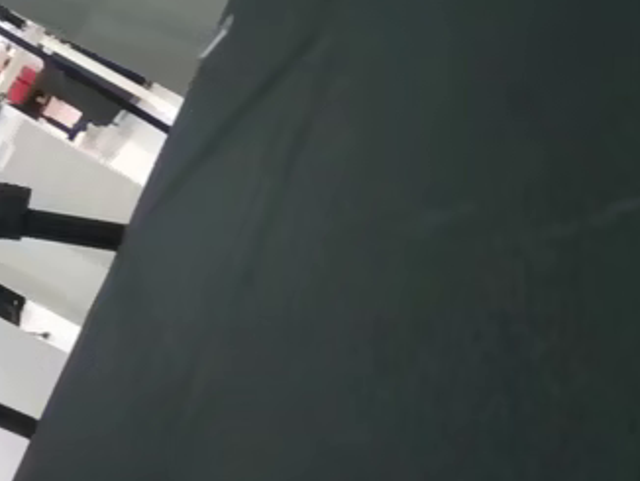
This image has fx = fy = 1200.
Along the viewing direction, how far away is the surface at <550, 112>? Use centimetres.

32.0

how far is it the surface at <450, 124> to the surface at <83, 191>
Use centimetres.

253.4

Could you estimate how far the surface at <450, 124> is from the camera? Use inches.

14.8

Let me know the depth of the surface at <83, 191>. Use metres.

2.836

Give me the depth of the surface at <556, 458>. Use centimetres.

24.1

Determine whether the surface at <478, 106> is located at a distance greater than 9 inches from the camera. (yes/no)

Yes

